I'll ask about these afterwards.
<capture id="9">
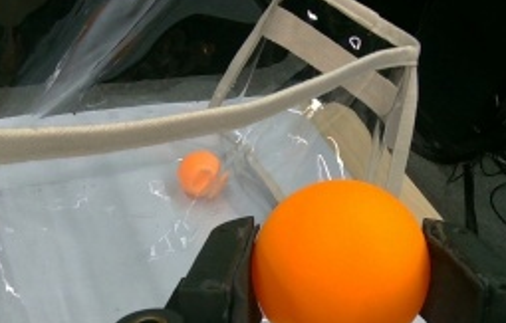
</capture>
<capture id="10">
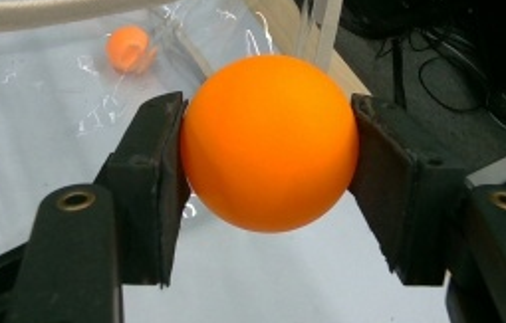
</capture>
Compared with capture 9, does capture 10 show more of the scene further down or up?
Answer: down
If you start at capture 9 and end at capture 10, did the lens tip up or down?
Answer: down
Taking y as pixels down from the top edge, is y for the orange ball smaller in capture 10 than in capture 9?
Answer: yes
